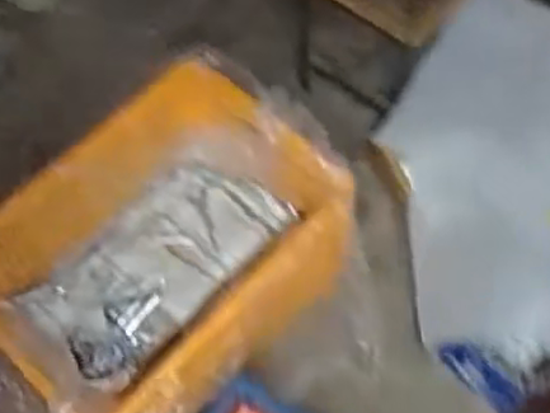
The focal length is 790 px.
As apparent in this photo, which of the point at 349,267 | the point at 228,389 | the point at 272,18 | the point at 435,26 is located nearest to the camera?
the point at 228,389

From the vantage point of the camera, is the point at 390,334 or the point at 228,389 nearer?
the point at 228,389

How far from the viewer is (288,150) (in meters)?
1.08

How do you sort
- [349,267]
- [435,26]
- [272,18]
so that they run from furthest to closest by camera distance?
[272,18], [349,267], [435,26]

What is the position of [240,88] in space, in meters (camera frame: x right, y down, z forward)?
(-0.049, -0.168, 1.123)

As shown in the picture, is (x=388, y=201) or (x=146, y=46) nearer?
(x=388, y=201)

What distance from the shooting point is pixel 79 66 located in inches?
59.94

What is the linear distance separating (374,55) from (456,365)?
53.4 cm

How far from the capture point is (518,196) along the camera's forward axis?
1115 millimetres

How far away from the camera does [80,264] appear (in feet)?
3.96

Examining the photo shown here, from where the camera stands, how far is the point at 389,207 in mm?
1256

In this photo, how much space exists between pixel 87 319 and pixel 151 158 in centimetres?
25.4

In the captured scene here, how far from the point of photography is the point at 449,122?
1.20 m

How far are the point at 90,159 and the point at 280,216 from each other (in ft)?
1.02

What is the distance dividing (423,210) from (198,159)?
0.38 metres

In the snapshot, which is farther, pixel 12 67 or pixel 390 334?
pixel 12 67

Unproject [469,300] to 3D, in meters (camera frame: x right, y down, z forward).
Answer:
(0.260, 0.126, 1.069)

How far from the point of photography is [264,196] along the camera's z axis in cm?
125.9

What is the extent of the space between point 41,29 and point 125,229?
0.52 meters

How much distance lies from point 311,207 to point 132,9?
0.68 metres

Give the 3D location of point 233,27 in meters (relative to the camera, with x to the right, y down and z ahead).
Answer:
(-0.077, -0.331, 1.459)

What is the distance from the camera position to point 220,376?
1.04m

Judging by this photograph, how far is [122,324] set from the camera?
3.802ft
